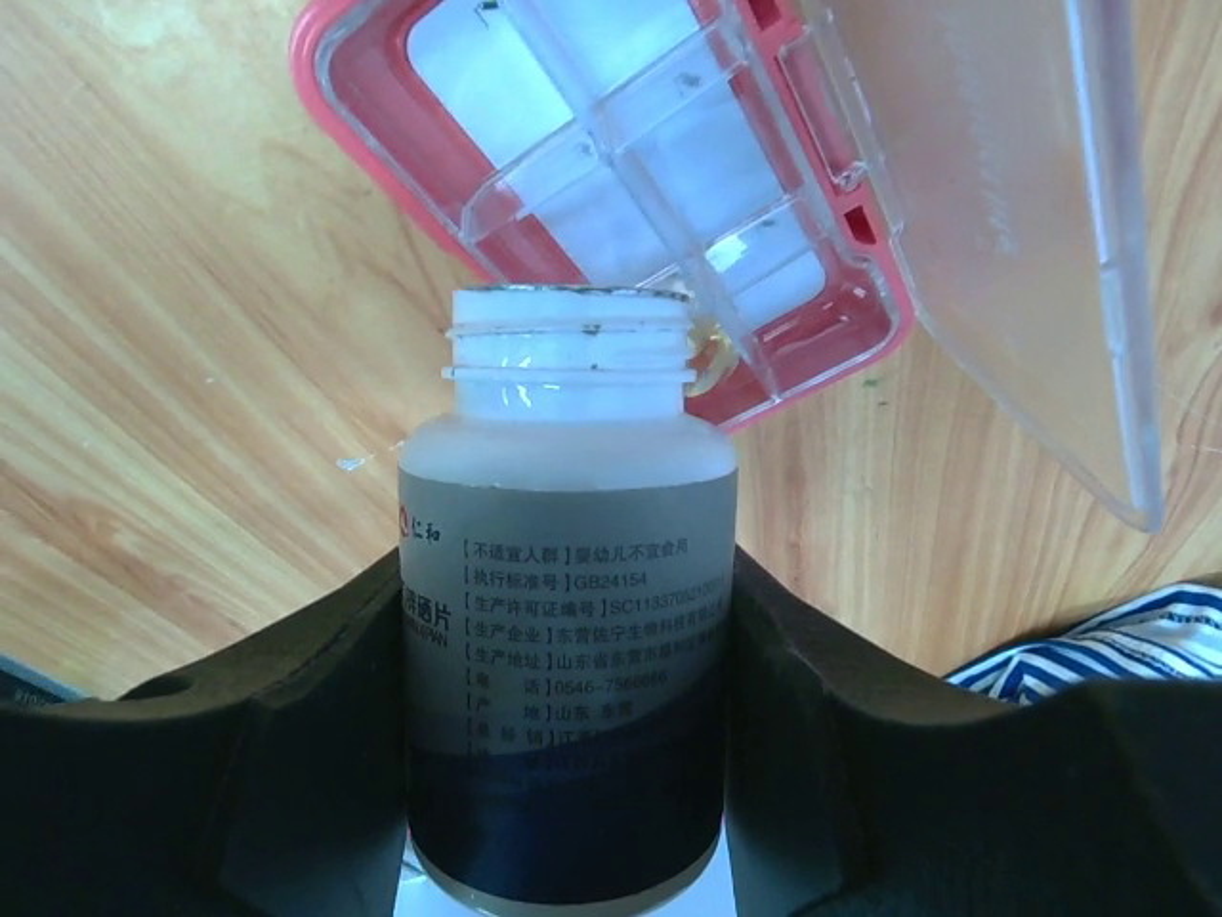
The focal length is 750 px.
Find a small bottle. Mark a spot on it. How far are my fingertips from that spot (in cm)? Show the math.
Where the fingertips would meet: at (573, 552), depth ≈ 14.9 cm
Small bottle: at (566, 505), depth ≈ 8.8 cm
Forward = object depth - fingertip depth = 8.8 - 14.9 = -6.1 cm
Right of the fingertips ≈ 0.2 cm
Down from the fingertips ≈ -1.3 cm
Distance = sqrt(forward^2 + right^2 + down^2) = sqrt((-6.1)^2 + 0.2^2 + (-1.3)^2) = 6.2 cm
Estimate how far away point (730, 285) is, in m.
0.154
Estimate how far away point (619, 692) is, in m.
0.093
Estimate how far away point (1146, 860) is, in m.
0.032
